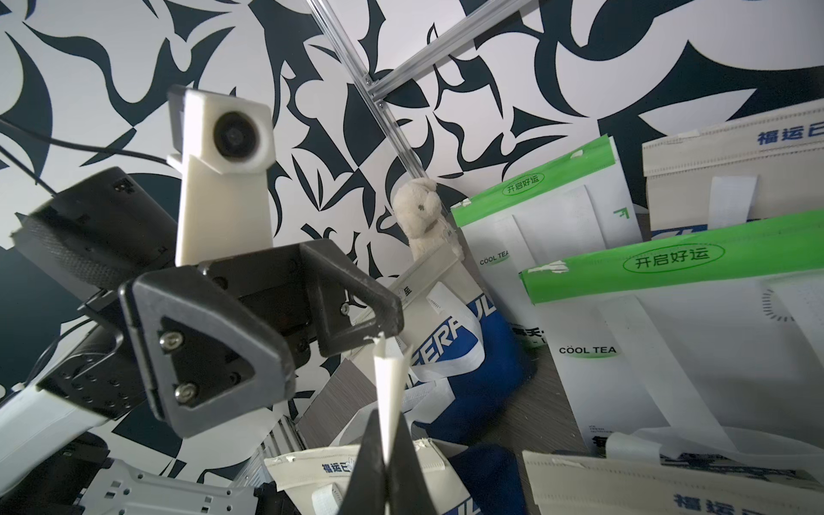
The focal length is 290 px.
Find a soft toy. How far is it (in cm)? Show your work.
Pixel: (416, 204)
Endpoints: (404, 232), (443, 217)
Apparent size = sqrt((443 - 404)^2 + (232 - 217)^2) = 42 px
Real size ≈ 10.4 cm
Distance = focal length * real size / apparent size = 290 * 10.4 / 42 = 71.8 cm
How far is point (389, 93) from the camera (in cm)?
74.9
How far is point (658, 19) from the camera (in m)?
0.374
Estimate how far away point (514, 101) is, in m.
0.566
